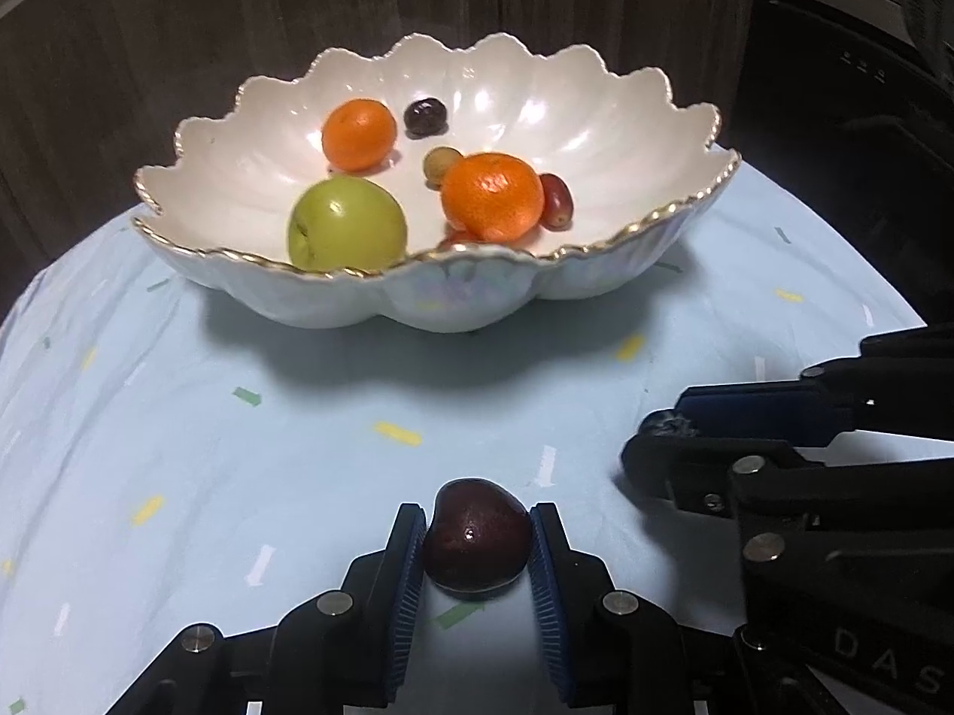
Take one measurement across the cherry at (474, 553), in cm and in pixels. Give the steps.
True size ≈ 3.1 cm
Edge pixels: (462, 599), (494, 483)
Size in pixels = √((494 − 462)² + (599 − 483)²) = 120 px
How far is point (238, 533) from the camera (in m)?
0.131
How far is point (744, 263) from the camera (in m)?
0.198
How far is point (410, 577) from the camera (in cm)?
9.2
